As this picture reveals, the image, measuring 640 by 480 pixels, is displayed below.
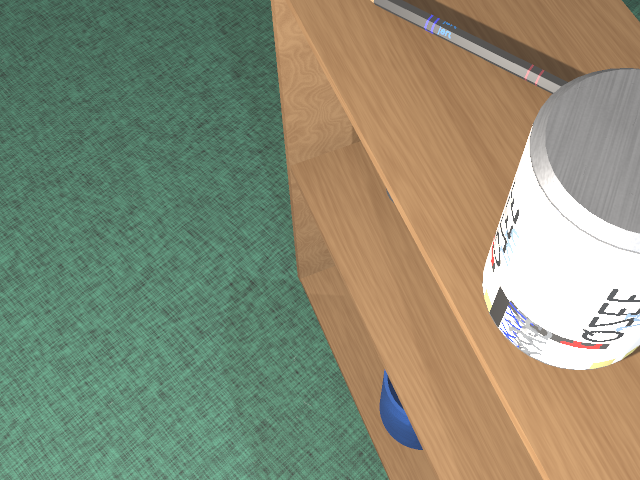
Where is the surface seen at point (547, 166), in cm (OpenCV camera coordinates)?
(7.3, -2.4, 26.2)

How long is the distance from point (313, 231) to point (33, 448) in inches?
12.63

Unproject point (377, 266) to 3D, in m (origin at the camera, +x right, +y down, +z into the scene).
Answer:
(0.042, 0.019, 0.591)

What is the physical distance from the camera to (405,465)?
0.72 meters

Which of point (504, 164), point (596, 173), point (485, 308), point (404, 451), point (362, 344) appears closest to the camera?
point (596, 173)

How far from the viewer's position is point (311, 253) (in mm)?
772

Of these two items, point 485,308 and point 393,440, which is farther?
point 393,440

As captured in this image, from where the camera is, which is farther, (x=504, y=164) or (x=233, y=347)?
(x=233, y=347)

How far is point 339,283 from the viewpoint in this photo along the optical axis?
31.69 inches

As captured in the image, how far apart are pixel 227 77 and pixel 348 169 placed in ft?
1.19

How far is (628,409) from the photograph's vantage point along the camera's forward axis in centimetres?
33.4

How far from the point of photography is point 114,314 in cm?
80.1

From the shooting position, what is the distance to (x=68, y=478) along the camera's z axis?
2.379 ft

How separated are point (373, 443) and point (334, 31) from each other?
16.47 inches

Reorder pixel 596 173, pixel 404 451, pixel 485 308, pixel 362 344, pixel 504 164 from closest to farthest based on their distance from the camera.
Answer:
pixel 596 173
pixel 485 308
pixel 504 164
pixel 404 451
pixel 362 344

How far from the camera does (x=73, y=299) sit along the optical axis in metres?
0.81

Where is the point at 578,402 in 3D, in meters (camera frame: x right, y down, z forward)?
(0.106, 0.067, 0.336)

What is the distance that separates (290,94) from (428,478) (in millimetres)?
362

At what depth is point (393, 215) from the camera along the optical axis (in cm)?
61.1

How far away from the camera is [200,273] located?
0.82 metres

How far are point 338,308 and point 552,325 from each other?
0.49m

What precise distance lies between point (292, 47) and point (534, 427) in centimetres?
29.6

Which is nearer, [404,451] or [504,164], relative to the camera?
[504,164]
